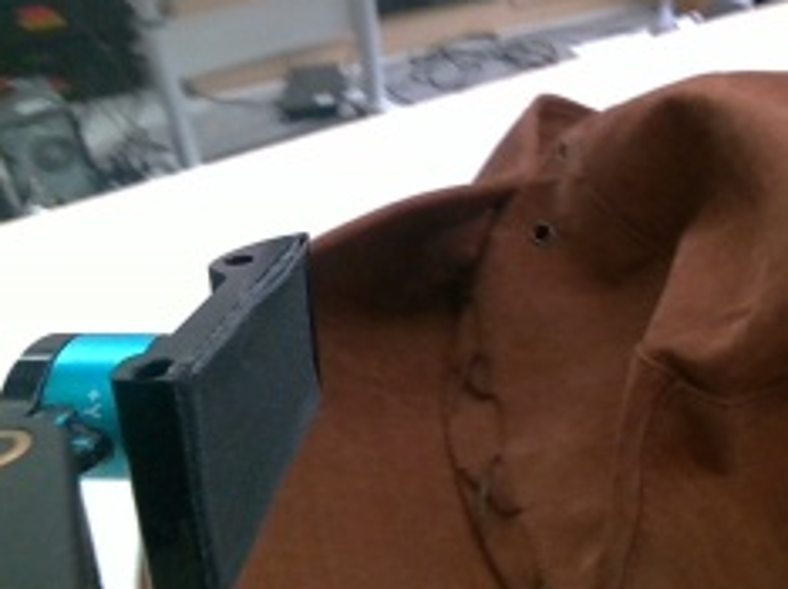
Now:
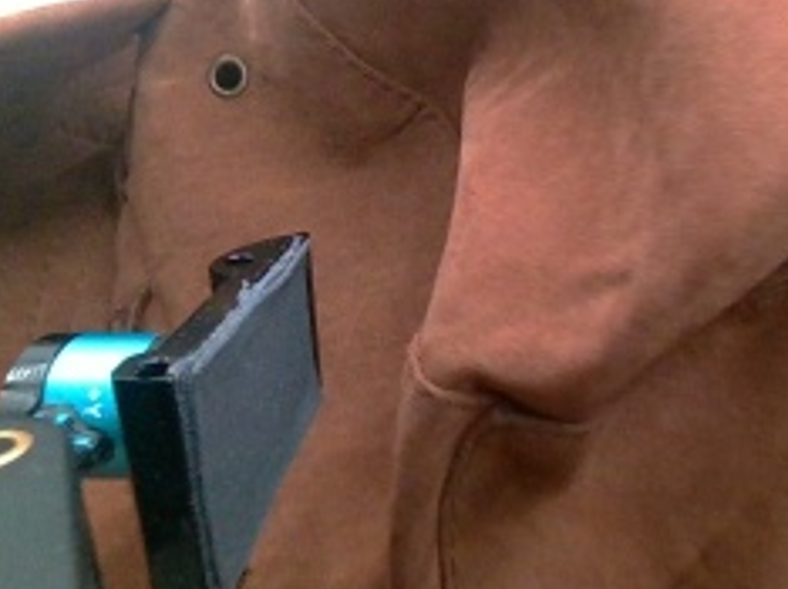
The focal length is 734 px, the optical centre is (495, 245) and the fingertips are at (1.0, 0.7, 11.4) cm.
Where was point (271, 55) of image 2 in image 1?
[570, 220]
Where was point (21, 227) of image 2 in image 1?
[411, 310]
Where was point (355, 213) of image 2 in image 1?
[609, 315]
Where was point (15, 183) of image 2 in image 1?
[404, 289]
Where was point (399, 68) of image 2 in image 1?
[644, 229]
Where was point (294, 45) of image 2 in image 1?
[585, 214]
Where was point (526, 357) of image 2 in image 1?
[694, 345]
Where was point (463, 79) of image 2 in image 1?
[680, 234]
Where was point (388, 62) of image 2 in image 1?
[639, 224]
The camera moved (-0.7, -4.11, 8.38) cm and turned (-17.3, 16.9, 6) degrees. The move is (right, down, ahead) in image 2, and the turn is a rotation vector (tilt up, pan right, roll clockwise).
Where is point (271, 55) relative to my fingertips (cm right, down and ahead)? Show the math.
In image 1: (570, 220)
Lens distortion: small
Corrected for the turn = (570, 220) rotated by (17.3, -16.9, -6) degrees = (332, -11)
Shift in y = -11 - 55 = -66 px
Pixels from centre = -11 - 245 = -256 px
Depth = (focal length * move down - pixels from centre * move ahead) / shift = (734 * (-4.11) - (-256) * 8.38) / (-66) = (-3016.74 - (-2145.28)) / (-66) = -871.46 / (-66) = 13.2 cm
Right of the camera = (x - centre x) * depth / focal length = (271 - 495) * 13.2 / 734 = -4.0 cm
Down from the camera = (y - centre y) * depth / focal length = (55 - 245) * 13.2 / 734 = -3.4 cm
From the fingertips = (right, down, depth) - fingertips = (-4.0, -3.4, 13.2) - (1.0, 0.7, 11.4) = (-5.0, -4.1, 1.8) cm
Between the fingers? no
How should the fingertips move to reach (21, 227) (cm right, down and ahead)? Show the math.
In image 1: (411, 310)
Lens distortion: small
Corrected for the turn = (411, 310) rotated by (17.3, -16.9, -6) degrees = (168, 102)
Shift in x = 168 - 21 = 147 px
Pixels from centre = 168 - 495 = -327 px
Depth = (focal length * move right - pixels from centre * move ahead) / shift = (734 * (-0.7) - (-327) * 8.38) / 147 = (-513.8 - (-2740.26)) / 147 = 2226.46 / 147 = 15.1 cm
Right of the camera = (x - centre x) * depth / focal length = (21 - 495) * 15.1 / 734 = -9.8 cm
Down from the camera = (y - centre y) * depth / focal length = (227 - 245) * 15.1 / 734 = -0.4 cm
From the fingertips = (right, down, depth) - fingertips = (-9.8, -0.4, 15.1) - (1.0, 0.7, 11.4) = (-10.8, -1.1, 3.7) cm
Between the fingers? no
